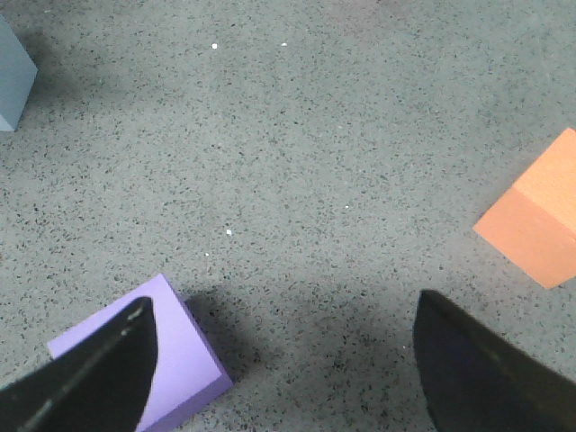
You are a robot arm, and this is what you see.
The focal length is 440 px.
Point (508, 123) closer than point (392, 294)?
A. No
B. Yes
A
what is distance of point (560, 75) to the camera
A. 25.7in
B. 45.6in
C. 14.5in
C
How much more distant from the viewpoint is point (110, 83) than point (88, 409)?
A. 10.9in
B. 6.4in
A
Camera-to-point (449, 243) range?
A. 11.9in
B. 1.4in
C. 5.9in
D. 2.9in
A
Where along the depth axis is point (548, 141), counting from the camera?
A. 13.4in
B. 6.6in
A
